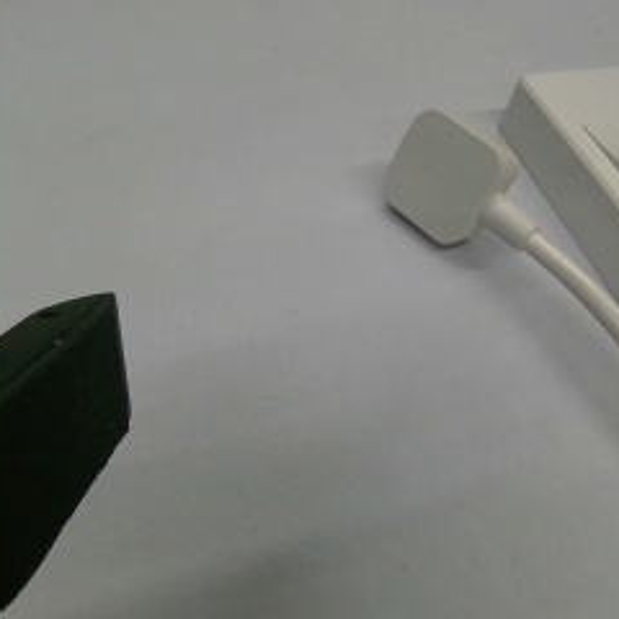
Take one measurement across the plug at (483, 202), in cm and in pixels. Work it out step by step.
True size ≈ 5.2 cm
Endpoints: (398, 150), (533, 232)
Size in pixels = √((533 - 398)² + (232 - 150)²) = 158 px
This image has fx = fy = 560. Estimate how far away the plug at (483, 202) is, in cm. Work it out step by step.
Distance = focal length · true size / size in pixels = 560 · 5.2 / 158 = 18.4 cm
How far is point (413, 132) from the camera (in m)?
0.18
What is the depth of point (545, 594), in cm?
13.4
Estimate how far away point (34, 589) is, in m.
0.12
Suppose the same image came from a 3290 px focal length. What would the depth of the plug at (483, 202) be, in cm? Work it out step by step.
Distance = focal length · true size / size in pixels = 3290 · 5.2 / 158 = 108.3 cm
